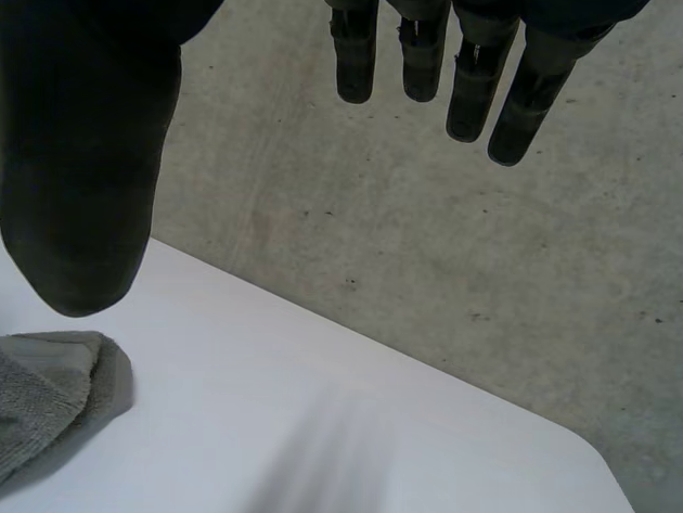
Work out how far the spot at pixel (x=205, y=47) is from the camera's viewpoint. In centimetres, please.
=> ~69 centimetres
Tell me the distance between the spot at pixel (x=618, y=334) and the spot at pixel (x=185, y=99). In centimetres, please.
=> ~78 centimetres
is the spot at pixel (x=168, y=138) nearer to camera compared to the spot at pixel (x=239, y=420)
Return a boolean.
=> False
From where the camera sits, does the spot at pixel (x=156, y=194) lie nearer than the spot at pixel (x=179, y=300)? Return a boolean.
=> False
